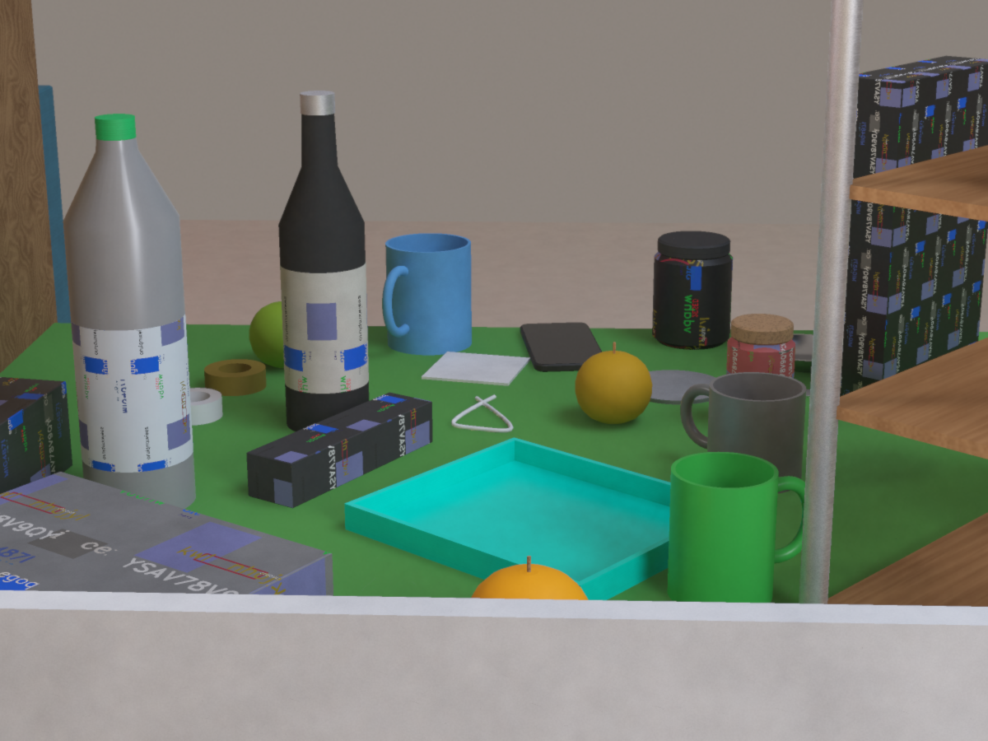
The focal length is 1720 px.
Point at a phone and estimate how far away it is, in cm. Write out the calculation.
Pixel: (559, 345)
Opposite edges: (526, 348), (597, 345)
Span in the image = √((597 - 526)² + (348 - 345)²) = 71 px
True span ≈ 7.4 cm
Distance from the camera = focal length × true span / span in the image = 1720 × 7.4 / 71 = 179.3 cm
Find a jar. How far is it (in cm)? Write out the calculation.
Pixel: (692, 290)
Opposite edges: (691, 349), (694, 231)
Span in the image = √((694 - 691)² + (349 - 231)²) = 118 px
True span ≈ 12.5 cm
Distance from the camera = focal length × true span / span in the image = 1720 × 12.5 / 118 = 182.2 cm
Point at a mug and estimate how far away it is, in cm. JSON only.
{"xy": [752, 419], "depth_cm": 138.3}
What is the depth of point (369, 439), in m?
1.445
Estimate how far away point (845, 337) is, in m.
1.613
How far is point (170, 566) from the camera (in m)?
1.123
